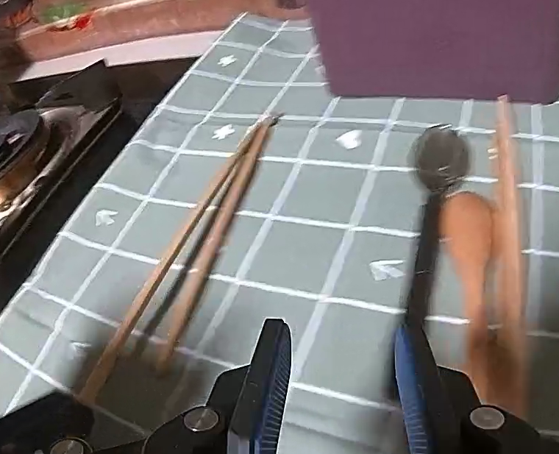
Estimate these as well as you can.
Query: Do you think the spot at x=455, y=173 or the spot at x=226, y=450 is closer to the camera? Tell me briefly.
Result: It looks like the spot at x=226, y=450 is nearer.
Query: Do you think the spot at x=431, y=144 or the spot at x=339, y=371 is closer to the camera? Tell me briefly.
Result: It looks like the spot at x=339, y=371 is nearer.
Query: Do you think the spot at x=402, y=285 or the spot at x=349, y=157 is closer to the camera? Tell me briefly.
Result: It looks like the spot at x=402, y=285 is nearer.
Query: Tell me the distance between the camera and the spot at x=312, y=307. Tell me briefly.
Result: The camera is 8.6 inches from the spot at x=312, y=307.
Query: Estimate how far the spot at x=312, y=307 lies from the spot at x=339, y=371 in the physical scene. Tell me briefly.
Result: Straight line: 1.5 inches.
